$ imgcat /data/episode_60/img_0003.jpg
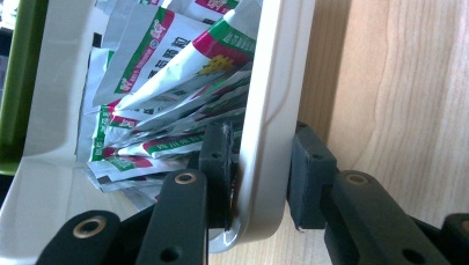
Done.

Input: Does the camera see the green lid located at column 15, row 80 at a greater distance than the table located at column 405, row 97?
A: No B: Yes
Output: B
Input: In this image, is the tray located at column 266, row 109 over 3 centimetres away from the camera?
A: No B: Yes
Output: B
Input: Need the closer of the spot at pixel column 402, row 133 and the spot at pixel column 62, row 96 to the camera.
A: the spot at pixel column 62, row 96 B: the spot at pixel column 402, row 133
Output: B
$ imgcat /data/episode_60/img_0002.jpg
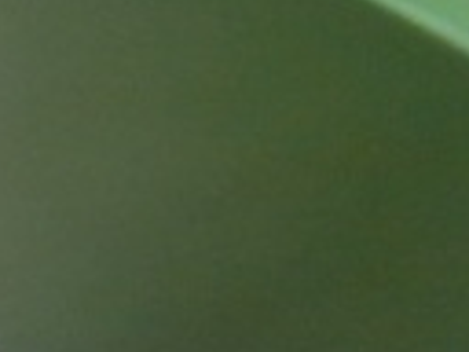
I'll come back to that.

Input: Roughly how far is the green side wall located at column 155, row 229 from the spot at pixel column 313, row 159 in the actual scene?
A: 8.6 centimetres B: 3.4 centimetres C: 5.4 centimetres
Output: B
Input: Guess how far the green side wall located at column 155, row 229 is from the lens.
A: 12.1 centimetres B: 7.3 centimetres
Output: A
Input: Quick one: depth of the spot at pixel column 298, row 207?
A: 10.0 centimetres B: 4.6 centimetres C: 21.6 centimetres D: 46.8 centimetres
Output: A
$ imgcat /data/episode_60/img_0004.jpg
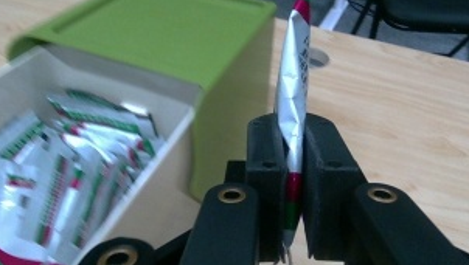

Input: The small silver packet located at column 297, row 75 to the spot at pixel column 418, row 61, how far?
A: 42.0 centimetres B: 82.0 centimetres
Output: A
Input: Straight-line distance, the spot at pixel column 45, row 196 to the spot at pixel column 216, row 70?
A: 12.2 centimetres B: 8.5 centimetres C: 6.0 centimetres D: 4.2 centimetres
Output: A
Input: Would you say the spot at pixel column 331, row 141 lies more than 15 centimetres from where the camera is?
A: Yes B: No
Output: B
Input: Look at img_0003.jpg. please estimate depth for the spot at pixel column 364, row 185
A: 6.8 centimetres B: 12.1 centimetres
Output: A
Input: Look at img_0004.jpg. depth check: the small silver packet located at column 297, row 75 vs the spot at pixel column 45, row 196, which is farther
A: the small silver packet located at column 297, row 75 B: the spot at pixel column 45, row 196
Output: B
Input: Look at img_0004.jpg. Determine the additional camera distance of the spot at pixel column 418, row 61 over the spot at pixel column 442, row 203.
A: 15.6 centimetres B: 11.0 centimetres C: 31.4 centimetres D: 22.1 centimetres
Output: A
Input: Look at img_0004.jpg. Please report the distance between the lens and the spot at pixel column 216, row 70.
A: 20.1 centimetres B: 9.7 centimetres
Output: A
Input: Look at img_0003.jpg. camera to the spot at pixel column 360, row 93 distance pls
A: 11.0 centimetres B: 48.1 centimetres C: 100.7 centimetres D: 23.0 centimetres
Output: A
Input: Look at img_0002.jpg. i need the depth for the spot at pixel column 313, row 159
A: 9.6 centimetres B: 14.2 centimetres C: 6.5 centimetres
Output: A
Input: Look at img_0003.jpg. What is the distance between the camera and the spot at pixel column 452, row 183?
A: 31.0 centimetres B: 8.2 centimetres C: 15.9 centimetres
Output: B
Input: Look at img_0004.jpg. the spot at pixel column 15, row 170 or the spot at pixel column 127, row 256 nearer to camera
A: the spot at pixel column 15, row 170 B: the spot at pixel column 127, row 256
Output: B
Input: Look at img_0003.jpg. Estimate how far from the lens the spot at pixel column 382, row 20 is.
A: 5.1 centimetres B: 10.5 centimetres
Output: B
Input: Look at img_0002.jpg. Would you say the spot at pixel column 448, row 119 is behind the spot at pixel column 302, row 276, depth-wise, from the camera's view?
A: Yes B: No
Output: B
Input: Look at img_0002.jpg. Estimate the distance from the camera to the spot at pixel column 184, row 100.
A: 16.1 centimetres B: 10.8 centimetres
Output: B
